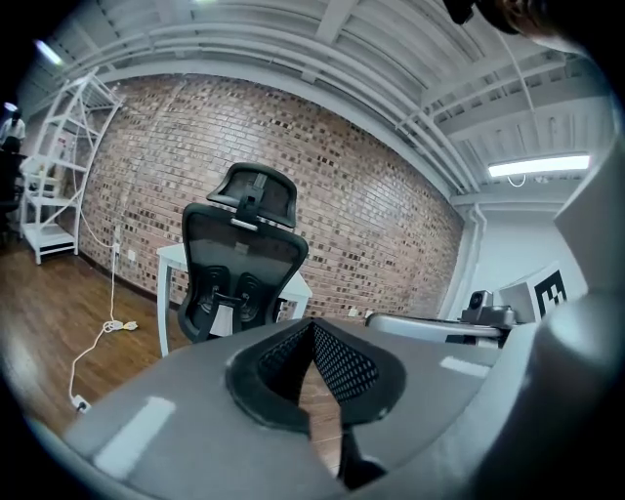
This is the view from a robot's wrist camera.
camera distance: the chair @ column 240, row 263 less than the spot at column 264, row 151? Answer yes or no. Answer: yes
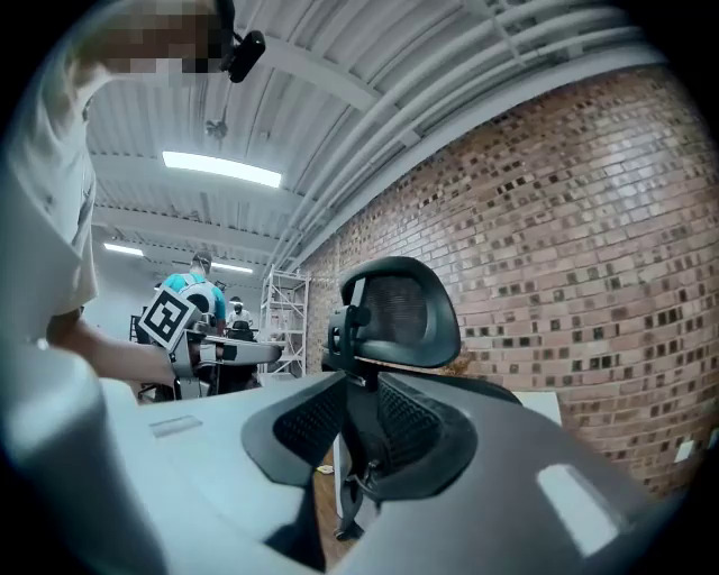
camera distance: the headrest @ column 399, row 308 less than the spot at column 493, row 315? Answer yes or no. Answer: yes
